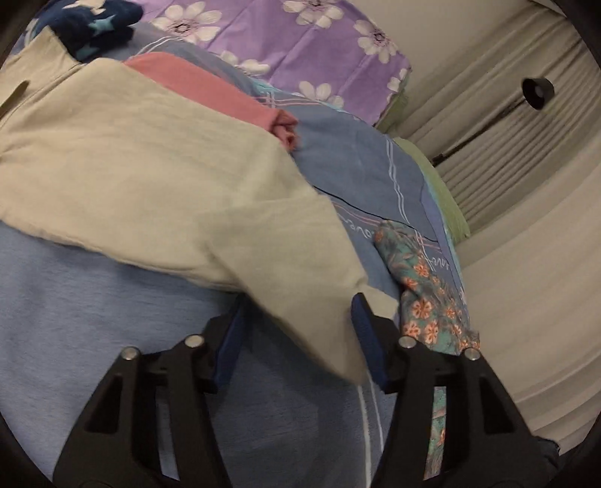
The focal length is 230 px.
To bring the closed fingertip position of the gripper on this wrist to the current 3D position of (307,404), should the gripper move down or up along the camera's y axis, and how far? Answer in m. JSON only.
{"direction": "down", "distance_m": 0.057}

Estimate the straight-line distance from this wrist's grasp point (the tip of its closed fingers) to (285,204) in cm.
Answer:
7.5

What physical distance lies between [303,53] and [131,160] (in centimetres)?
83.1

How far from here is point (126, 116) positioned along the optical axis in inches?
4.75

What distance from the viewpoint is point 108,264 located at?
3.51 inches

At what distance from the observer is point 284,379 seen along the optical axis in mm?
109

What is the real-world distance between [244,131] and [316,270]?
0.126 m

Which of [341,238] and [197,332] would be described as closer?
[197,332]

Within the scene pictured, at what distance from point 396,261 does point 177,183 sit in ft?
0.732

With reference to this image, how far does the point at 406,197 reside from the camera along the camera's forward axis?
524 millimetres

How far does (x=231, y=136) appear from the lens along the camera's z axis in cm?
16.6

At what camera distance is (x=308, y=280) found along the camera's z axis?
13.4cm

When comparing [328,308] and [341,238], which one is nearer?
[328,308]

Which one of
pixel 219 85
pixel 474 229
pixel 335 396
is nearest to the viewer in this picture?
pixel 335 396

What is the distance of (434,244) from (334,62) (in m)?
0.755

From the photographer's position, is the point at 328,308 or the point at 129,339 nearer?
the point at 129,339

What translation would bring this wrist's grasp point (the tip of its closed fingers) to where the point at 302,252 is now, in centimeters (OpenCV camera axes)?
(-0.1, -2.8, 1.8)

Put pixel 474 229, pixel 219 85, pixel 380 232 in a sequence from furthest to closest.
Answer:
pixel 474 229
pixel 380 232
pixel 219 85

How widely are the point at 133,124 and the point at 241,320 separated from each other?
16.1 centimetres

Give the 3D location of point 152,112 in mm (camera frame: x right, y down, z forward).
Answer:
(-119, -100, 135)

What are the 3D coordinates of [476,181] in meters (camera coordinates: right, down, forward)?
(0.713, -0.234, 0.724)

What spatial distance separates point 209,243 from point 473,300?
0.848 meters

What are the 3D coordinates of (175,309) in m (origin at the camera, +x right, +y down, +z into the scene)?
(-0.064, 0.036, 0.101)

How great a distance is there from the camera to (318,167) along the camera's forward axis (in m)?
0.384

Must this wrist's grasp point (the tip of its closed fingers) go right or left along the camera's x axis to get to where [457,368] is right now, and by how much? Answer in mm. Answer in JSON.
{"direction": "right", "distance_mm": 53}

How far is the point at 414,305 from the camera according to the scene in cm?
19.3

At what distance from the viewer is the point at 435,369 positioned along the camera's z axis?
0.059m
